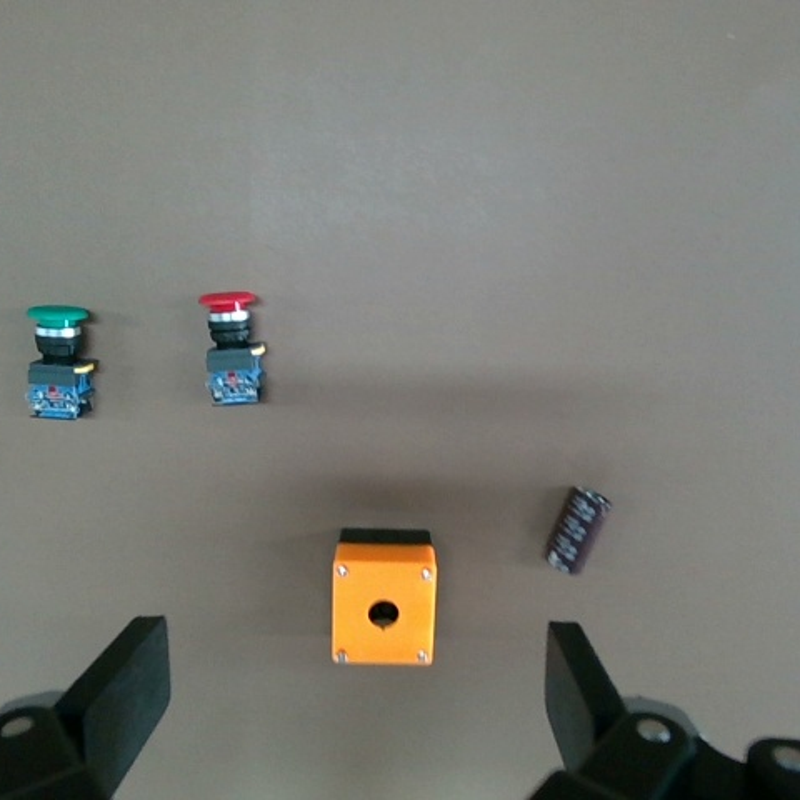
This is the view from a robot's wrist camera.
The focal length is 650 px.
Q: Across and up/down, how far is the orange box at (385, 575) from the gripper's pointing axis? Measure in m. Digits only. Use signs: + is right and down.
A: -0.001, 0.093
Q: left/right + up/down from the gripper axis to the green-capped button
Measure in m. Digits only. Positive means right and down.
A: -0.230, -0.087
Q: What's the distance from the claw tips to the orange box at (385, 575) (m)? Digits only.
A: 0.292
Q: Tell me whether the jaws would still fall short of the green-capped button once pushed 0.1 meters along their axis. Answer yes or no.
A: yes
